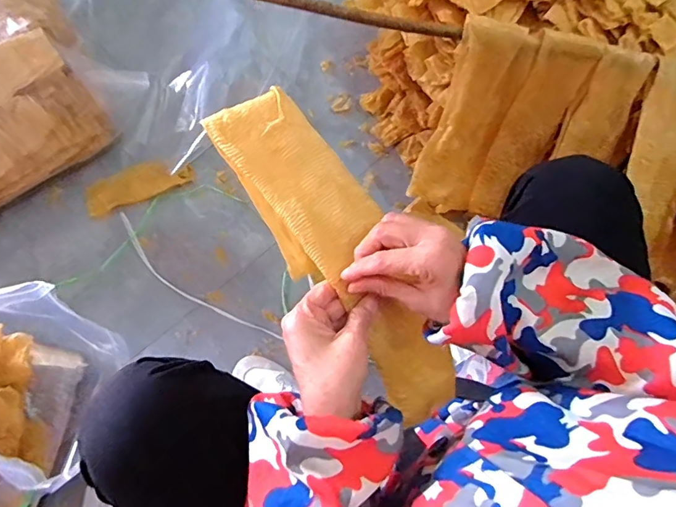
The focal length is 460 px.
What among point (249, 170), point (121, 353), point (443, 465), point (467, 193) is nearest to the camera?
point (443, 465)

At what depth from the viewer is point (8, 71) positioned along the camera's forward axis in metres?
0.684

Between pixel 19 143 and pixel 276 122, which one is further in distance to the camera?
pixel 19 143

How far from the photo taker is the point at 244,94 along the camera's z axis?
35.94 inches

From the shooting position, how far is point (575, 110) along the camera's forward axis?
64.7 cm

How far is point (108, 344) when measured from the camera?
0.655 m

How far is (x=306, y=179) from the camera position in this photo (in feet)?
1.279

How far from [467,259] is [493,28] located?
39.1cm

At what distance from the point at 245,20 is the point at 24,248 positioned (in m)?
0.617

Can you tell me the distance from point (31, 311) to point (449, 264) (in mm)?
571

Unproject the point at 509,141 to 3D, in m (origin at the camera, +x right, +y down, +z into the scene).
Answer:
(0.268, -0.174, 0.713)

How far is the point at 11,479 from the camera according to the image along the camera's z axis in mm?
440

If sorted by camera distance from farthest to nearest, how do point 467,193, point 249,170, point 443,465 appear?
1. point 467,193
2. point 249,170
3. point 443,465

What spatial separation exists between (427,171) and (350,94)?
0.918ft

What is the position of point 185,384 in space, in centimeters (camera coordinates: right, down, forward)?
(-12.8, 11.0, 38.0)

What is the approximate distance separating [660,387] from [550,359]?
0.235 feet

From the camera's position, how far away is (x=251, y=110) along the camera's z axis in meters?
0.390

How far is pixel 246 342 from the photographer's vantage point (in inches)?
30.99

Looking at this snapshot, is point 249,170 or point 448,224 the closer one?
point 249,170

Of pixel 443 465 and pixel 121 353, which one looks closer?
pixel 443 465

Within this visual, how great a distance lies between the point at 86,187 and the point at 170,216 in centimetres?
17.6

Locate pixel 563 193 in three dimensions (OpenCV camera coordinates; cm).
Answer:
(23.4, -6.2, 47.5)

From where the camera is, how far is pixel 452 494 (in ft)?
0.932
